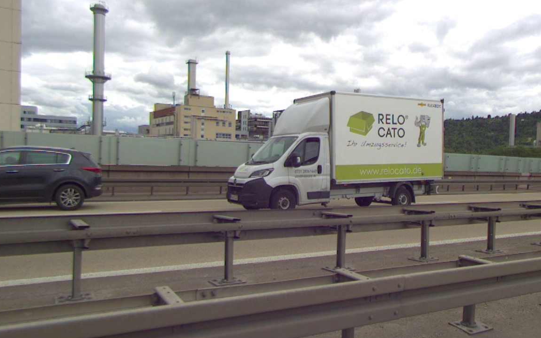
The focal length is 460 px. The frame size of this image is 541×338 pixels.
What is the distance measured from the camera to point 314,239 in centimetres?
751

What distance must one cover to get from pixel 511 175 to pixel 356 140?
19392mm

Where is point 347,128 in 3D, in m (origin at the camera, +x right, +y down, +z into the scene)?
(2.14, -1.06, 12.62)

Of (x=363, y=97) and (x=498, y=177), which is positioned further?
(x=498, y=177)

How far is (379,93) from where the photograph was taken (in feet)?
42.4

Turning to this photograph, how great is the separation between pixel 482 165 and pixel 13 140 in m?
24.8

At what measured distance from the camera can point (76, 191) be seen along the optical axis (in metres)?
12.8

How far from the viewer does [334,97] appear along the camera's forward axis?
1390cm

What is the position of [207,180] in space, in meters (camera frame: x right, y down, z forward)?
(-2.39, 0.42, 18.05)

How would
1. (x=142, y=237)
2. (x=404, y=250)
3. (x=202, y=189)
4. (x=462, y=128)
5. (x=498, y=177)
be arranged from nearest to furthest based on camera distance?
(x=142, y=237)
(x=404, y=250)
(x=462, y=128)
(x=202, y=189)
(x=498, y=177)

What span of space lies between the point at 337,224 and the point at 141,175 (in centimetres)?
966

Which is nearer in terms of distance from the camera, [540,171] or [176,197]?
[176,197]

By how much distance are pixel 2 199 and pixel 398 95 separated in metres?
10.8

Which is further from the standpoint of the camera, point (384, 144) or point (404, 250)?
point (384, 144)

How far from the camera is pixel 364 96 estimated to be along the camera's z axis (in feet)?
41.5

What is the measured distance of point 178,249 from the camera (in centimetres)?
664

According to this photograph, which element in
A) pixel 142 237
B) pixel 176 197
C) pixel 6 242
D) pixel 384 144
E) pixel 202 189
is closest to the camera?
pixel 6 242

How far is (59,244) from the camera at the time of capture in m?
4.22

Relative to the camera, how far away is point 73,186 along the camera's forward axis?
42.0 feet

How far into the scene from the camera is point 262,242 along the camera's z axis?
723 cm

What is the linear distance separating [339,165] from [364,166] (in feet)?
2.69

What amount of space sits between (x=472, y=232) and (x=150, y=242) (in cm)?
619

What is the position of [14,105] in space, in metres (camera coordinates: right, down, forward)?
(-17.69, -4.25, 33.89)
